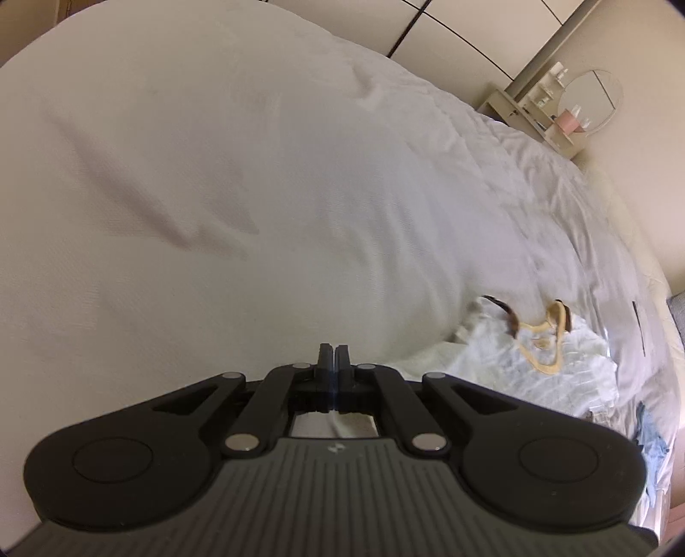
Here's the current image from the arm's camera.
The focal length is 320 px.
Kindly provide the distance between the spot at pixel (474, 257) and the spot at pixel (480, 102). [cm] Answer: About 198.2 centimetres
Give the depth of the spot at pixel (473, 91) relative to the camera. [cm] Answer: About 169.9 centimetres
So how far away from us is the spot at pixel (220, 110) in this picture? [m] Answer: About 0.253 metres
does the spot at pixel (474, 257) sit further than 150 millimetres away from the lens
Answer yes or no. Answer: Yes
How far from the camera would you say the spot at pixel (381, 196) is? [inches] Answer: About 11.9 inches
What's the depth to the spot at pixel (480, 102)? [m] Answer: About 1.769 metres
